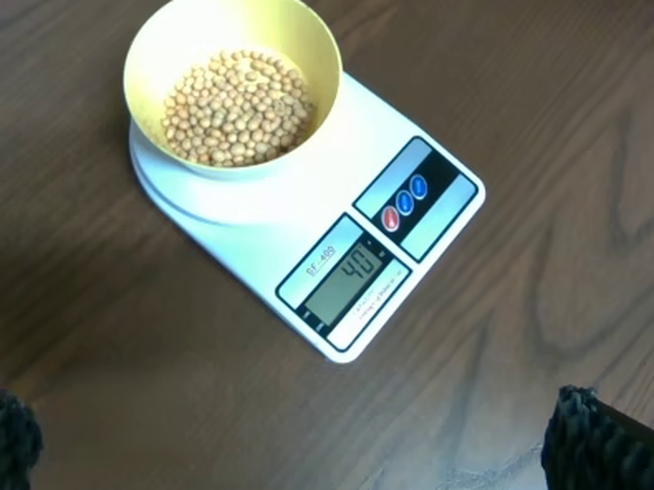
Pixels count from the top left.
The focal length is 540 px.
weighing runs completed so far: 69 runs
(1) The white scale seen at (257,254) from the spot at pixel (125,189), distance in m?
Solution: 0.107
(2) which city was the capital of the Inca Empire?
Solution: Cusco
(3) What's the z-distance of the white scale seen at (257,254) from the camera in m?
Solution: 0.321
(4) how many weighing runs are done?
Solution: 69 weighing runs are done.
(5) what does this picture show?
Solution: A yellow bowl of small tan beans sits on a white digital kitchen scale on a dark wood surface, with black gripper tips at the bottom edges.
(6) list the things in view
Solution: bowl, soybean-like beans, digital scale, wooden table, dark gripper fingers
